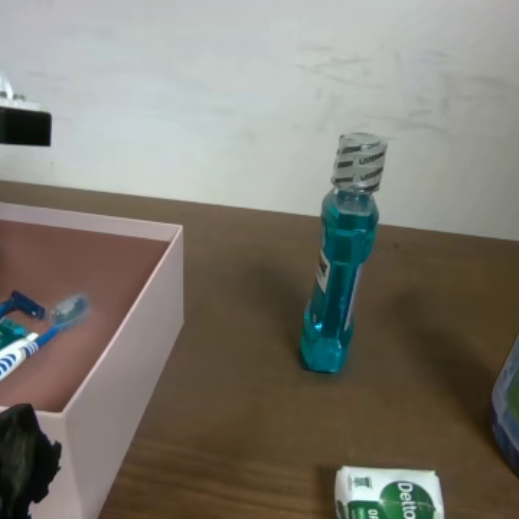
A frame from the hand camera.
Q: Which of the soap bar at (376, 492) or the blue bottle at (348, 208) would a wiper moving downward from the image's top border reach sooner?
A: The blue bottle.
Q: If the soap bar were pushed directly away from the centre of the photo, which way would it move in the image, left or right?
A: Right.
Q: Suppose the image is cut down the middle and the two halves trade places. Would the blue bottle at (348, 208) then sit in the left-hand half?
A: Yes.
